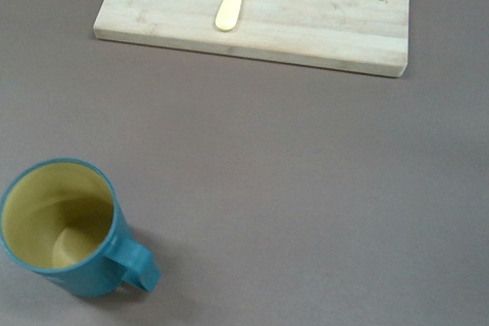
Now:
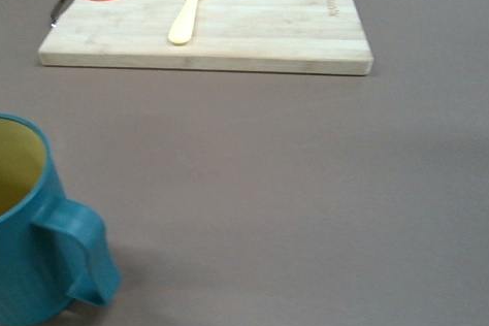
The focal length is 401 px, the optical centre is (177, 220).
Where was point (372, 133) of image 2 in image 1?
[386, 147]
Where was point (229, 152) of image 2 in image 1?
[256, 155]
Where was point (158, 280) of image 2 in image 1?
[187, 269]
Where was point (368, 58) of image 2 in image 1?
[403, 63]
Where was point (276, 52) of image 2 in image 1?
[316, 48]
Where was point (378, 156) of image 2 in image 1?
[384, 172]
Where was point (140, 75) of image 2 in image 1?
[186, 59]
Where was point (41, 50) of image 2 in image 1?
[96, 25]
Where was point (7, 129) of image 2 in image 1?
[83, 169]
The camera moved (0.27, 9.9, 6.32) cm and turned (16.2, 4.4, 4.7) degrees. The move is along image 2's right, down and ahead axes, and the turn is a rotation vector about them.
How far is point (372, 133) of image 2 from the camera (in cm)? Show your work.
In image 1: (386, 147)
Lens distortion: small
With the camera's turn undone = (386, 147) rotated by (-16.2, -4.4, -4.7) degrees = (343, 247)
Parallax in y = 247 - 133 = 114 px
Pixels from centre = 247 - 220 = 27 px
Depth = (focal length × move down - pixels from centre × move ahead) / parallax = (401 × 9.9 - 27 × 6.32) / 114 = (3969.9 - 170.64) / 114 = 3799.26 / 114 = 33.3 cm
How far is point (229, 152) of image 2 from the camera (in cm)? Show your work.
In image 1: (256, 155)
Lens distortion: small
With the camera's turn undone = (256, 155) rotated by (-16.2, -4.4, -4.7) degrees = (223, 264)
Parallax in y = 264 - 152 = 112 px
Pixels from centre = 264 - 220 = 44 px
Depth = (focal length × move down - pixels from centre × move ahead) / parallax = (401 × 9.9 - 44 × 6.32) / 112 = (3969.9 - 278.08) / 112 = 3691.82 / 112 = 33.0 cm
